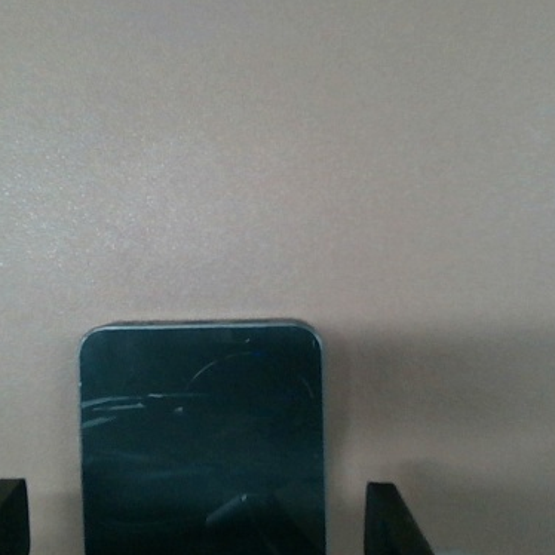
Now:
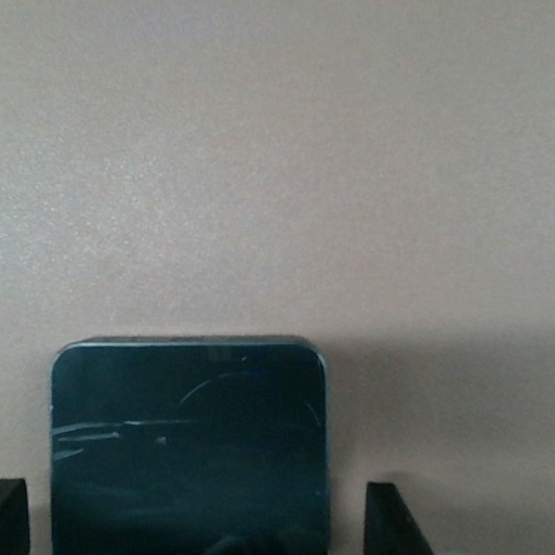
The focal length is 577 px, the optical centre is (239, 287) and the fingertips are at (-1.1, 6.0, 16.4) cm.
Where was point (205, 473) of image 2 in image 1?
[216, 439]
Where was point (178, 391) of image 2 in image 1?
[192, 368]
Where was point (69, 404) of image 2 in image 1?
[95, 380]
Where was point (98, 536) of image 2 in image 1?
[124, 498]
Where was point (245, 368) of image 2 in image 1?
[249, 349]
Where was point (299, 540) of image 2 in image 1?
[297, 497]
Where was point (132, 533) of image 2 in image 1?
[153, 494]
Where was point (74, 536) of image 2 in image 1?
[102, 499]
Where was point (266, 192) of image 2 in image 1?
[267, 190]
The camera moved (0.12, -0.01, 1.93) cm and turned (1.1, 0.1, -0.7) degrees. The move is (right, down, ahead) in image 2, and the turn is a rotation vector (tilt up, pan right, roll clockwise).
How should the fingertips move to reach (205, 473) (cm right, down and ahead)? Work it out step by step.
Match in image 1: (216, 439)
Lens distortion: small
Without the rotation = (216, 439) rotated by (-1.1, -0.1, 0.7) degrees = (213, 451)
Shift in y = 451 - 473 = -22 px
Pixels from centre = 451 - 287 = 164 px
Depth = (focal length * move down - pixels from centre * move ahead) / shift = (577 * (-0.01) - 164 * 1.93) / (-22) = (-5.77 - 316.52) / (-22) = -322.29 / (-22) = 14.6 cm
Right of the camera = (x - centre x) * depth / focal length = (205 - 239) * 14.6 / 577 = -0.9 cm
Down from the camera = (y - centre y) * depth / focal length = (473 - 287) * 14.6 / 577 = 4.7 cm
Offset = (right, down, depth) - fingertips = (-0.9, 4.7, 14.6) - (-1.1, 6.0, 16.4) = (0.2, -1.3, -1.8) cm
Between the fingers? maybe
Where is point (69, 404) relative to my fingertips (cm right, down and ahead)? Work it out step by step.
Match in image 1: (95, 380)
Lens distortion: small
Without the rotation = (95, 380) rotated by (-1.1, -0.1, 0.7) degrees = (92, 390)
Shift in x = 92 - 69 = 23 px
Pixels from centre = 92 - 239 = -147 px
Depth = (focal length * move right - pixels from centre * move ahead) / shift = (577 * 0.12 - (-147) * 1.93) / 23 = (69.24 - (-283.71)) / 23 = 352.95 / 23 = 15.3 cm
Right of the camera = (x - centre x) * depth / focal length = (69 - 239) * 15.3 / 577 = -4.5 cm
Down from the camera = (y - centre y) * depth / focal length = (404 - 287) * 15.3 / 577 = 3.1 cm
Offset = (right, down, depth) - fingertips = (-4.5, 3.1, 15.3) - (-1.1, 6.0, 16.4) = (-3.4, -2.9, -1.1) cm
Between the fingers? no
